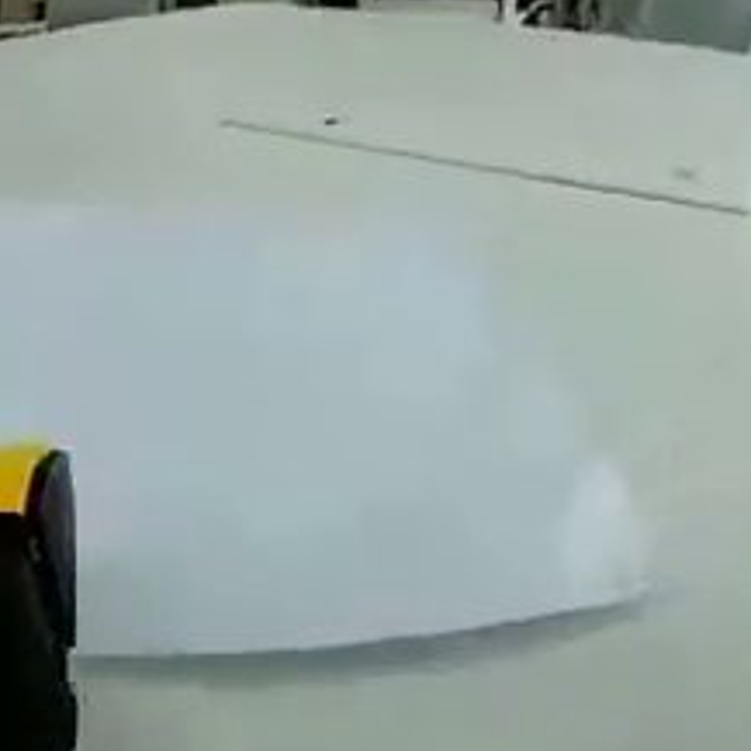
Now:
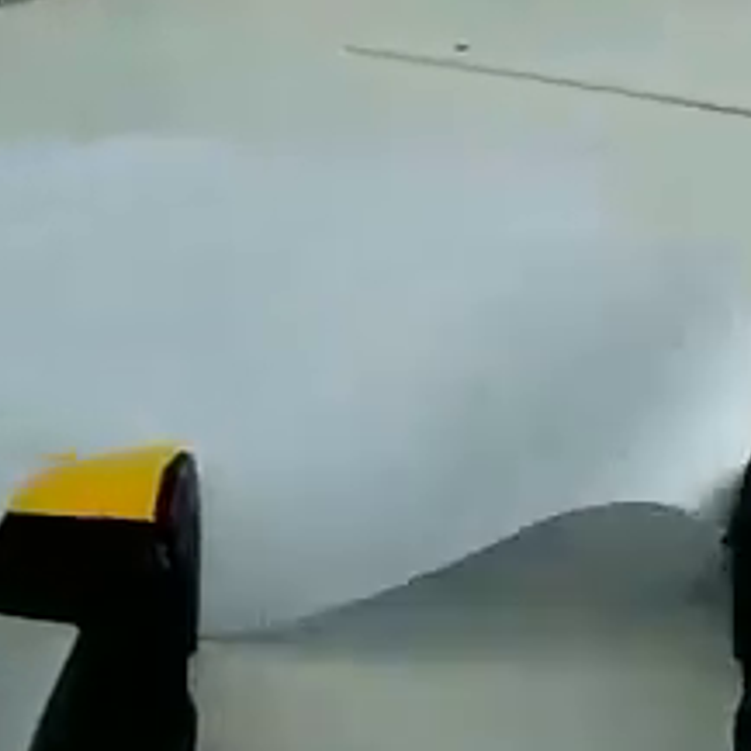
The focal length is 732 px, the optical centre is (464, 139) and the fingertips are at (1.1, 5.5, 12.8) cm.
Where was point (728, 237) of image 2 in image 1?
[585, 314]
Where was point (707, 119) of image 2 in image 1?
[569, 195]
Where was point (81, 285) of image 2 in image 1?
out of view
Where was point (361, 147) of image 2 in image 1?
[229, 219]
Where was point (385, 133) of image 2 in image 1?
[253, 206]
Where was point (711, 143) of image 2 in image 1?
[570, 219]
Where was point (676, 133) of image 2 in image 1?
[537, 209]
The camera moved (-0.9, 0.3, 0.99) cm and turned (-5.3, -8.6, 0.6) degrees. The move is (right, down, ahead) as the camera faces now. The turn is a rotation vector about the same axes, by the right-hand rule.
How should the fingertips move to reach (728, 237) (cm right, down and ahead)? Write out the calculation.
Match in image 1: (585, 314)
Lens distortion: too large to triangulate
Estimated depth ~ 21.0 cm
Right of the camera ~ 8.0 cm
Down from the camera ~ 3.0 cm
Offset = (right, down, depth) - fingertips = (8.0, 3.0, 21.0) - (1.1, 5.5, 12.8) = (6.9, -2.5, 8.2) cm
Between the fingers? no
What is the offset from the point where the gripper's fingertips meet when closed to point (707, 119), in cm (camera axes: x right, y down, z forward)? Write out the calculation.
Match in image 1: (569, 195)
Lens distortion: too large to triangulate
Estimated depth ~ 30.9 cm
Right of the camera ~ 10.7 cm
Down from the camera ~ -0.9 cm
Offset = (right, down, depth) - fingertips = (10.7, -0.9, 30.9) - (1.1, 5.5, 12.8) = (9.6, -6.4, 18.1) cm
Between the fingers? no
